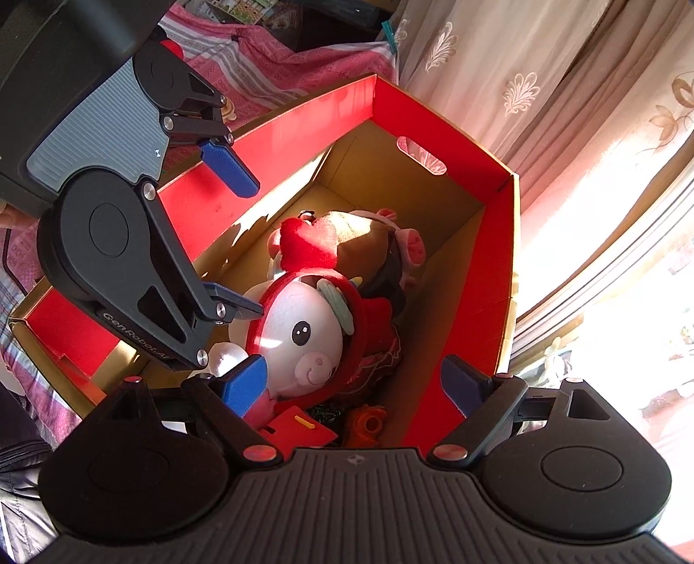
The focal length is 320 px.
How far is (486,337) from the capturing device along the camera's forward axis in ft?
0.81

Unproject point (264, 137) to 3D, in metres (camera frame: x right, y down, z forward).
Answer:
(-0.076, -0.118, 0.243)

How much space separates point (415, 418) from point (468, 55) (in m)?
0.56

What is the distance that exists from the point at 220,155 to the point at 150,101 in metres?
0.06

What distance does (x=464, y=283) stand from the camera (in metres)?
0.35

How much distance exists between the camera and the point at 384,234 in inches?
15.16

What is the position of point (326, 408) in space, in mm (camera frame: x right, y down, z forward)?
(-32, 139, 333)

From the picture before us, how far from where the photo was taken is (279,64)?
0.62 m

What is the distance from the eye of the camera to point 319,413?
32.7cm

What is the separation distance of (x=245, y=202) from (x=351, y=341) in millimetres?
179

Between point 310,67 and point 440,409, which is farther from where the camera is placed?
point 310,67

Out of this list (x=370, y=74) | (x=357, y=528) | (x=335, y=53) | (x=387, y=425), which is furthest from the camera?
(x=335, y=53)

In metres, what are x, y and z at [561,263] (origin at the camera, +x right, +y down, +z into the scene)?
(0.423, -0.035, 0.576)

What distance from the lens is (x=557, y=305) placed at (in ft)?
2.46

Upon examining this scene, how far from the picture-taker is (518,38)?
38.7 cm

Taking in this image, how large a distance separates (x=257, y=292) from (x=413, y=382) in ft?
0.55

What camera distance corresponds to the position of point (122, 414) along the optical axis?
0.200 ft

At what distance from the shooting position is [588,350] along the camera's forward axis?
624 mm

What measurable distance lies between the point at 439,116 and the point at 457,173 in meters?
0.09

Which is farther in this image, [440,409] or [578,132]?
[578,132]

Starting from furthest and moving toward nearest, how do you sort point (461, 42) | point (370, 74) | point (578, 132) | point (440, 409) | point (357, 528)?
point (578, 132) > point (461, 42) > point (370, 74) > point (440, 409) > point (357, 528)

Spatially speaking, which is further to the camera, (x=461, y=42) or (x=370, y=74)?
(x=461, y=42)

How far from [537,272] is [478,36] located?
0.49m
